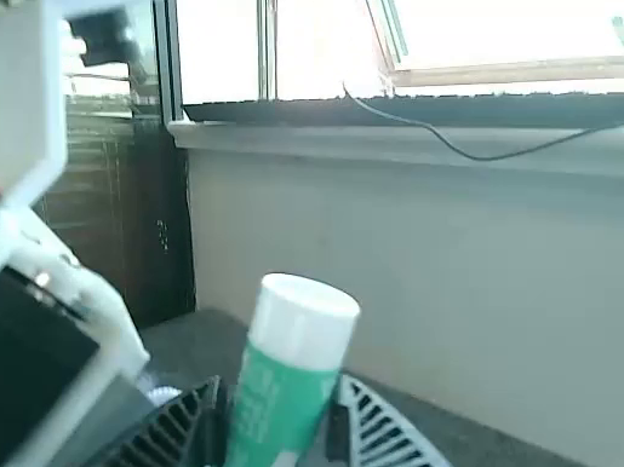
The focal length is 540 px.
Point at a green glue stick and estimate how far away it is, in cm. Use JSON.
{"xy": [302, 324], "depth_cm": 10.7}
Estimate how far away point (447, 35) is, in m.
0.824
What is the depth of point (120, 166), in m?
0.687
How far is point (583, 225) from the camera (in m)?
0.400
